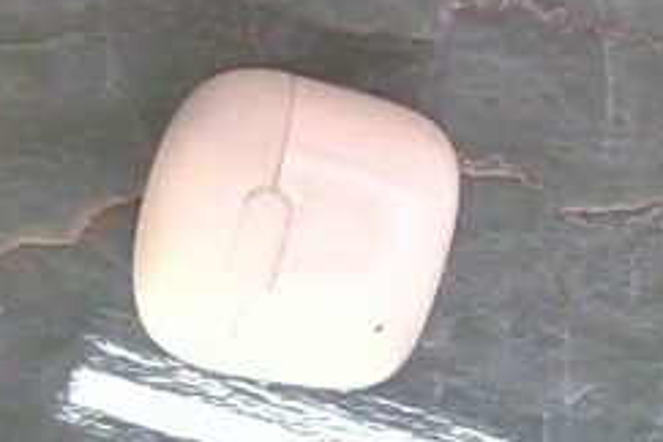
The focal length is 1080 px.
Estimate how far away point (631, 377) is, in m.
0.182
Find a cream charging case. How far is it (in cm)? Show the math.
Pixel: (296, 225)
Edge pixels: (257, 379), (330, 85)
Apparent span = sqrt((330 - 257)^2 + (379 - 85)^2) = 303 px
Actual span: about 4.4 cm
Distance = focal length * actual span / apparent span = 1080 * 4.4 / 303 = 15.7 cm
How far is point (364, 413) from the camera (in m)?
0.178
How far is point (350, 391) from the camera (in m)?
0.177
